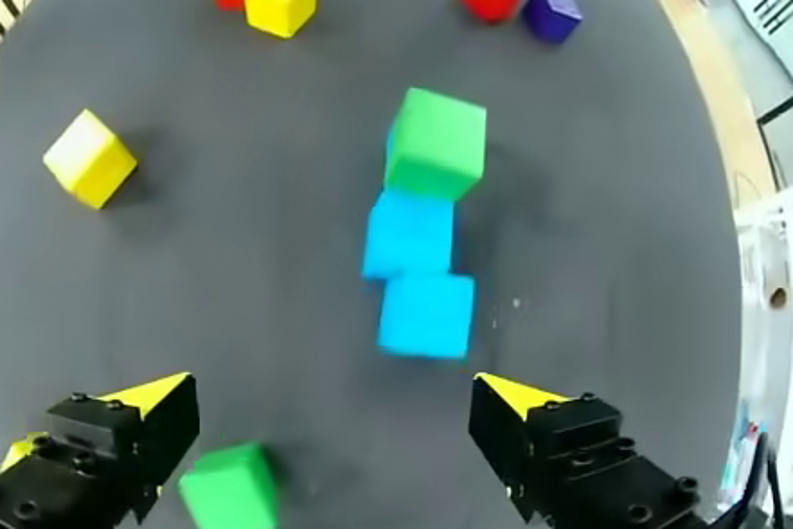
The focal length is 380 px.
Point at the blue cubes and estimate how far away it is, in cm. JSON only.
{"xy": [428, 315], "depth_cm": 13.9}
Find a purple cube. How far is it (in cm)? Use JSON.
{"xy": [552, 9], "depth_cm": 19.6}
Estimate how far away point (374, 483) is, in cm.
14.9
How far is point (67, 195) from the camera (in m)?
0.162
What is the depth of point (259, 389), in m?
0.154
